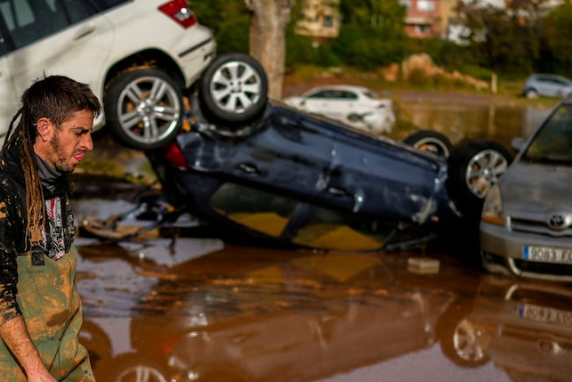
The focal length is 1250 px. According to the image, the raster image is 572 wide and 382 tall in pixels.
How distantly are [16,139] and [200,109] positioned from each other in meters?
7.83

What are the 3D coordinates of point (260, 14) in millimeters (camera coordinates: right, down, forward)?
(-368, -2424, 17598)

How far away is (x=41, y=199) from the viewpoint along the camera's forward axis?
420cm

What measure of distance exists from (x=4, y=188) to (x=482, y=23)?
70.0m

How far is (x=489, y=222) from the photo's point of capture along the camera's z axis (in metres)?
11.7

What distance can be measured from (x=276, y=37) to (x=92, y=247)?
18.7ft

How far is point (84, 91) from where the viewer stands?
4.24 m

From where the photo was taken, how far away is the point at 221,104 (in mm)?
11879

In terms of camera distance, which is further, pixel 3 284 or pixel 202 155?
pixel 202 155

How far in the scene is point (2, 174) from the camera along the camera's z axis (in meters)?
4.14

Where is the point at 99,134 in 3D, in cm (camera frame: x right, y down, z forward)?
(-177, -54, 1186)

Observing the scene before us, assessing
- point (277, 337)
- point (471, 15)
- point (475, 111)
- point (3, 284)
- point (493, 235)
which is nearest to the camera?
point (3, 284)

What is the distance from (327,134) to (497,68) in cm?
6047

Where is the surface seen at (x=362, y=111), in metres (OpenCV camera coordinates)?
(1.91, -1.97, 31.95)

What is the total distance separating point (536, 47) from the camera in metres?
71.4

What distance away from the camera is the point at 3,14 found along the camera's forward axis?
456 inches

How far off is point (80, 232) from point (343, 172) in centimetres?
312

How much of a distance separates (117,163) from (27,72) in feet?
33.6

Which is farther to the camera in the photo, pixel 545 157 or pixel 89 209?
pixel 89 209

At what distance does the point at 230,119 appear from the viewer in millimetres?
11864

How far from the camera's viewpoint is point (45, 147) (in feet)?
13.7

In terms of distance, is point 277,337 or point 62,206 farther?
point 277,337

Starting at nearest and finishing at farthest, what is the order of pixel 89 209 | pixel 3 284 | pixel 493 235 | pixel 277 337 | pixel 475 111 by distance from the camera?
pixel 3 284 → pixel 277 337 → pixel 493 235 → pixel 89 209 → pixel 475 111
